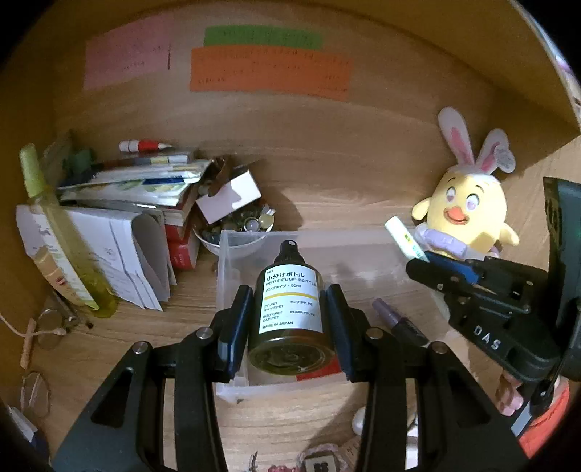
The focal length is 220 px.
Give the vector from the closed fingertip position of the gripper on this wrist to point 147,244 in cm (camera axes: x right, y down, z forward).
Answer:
(-13.5, -2.5, 5.0)

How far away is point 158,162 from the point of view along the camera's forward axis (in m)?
0.217

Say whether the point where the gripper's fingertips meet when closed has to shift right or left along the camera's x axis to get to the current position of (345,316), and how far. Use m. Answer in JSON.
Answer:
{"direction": "right", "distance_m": 0.024}

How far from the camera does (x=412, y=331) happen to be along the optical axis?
20.2 cm

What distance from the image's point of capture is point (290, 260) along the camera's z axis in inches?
4.77

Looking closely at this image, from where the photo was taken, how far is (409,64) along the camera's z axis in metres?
0.215

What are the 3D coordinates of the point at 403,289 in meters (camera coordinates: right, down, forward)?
(0.163, 0.079, 0.285)

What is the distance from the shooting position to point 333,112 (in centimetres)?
26.2

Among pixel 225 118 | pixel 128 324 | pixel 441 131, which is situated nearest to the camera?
pixel 128 324

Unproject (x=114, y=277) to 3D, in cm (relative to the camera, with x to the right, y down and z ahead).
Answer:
(-19.3, 4.7, 18.6)

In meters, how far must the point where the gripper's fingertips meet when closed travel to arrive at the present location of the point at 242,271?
0.146

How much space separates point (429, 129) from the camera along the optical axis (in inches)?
11.21

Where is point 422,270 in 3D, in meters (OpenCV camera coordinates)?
(0.103, 0.028, 0.151)

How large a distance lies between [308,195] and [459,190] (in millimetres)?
248

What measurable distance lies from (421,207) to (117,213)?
0.453 metres

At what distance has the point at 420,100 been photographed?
0.829 ft

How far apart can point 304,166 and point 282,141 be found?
5.1 centimetres

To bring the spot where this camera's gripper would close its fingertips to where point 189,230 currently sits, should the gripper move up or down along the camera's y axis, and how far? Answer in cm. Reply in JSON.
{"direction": "up", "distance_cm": 4.0}

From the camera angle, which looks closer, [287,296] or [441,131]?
[287,296]

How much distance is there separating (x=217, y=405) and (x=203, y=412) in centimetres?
16.3

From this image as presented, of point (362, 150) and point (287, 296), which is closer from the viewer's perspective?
point (287, 296)

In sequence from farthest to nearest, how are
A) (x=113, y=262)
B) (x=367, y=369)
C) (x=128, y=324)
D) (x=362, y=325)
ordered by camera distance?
(x=128, y=324) → (x=113, y=262) → (x=362, y=325) → (x=367, y=369)

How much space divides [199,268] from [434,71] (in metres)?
0.457

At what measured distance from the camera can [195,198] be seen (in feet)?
0.788

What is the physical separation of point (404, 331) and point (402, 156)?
10.43 inches

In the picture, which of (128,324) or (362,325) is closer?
(362,325)

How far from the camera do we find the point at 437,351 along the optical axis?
2.40 inches
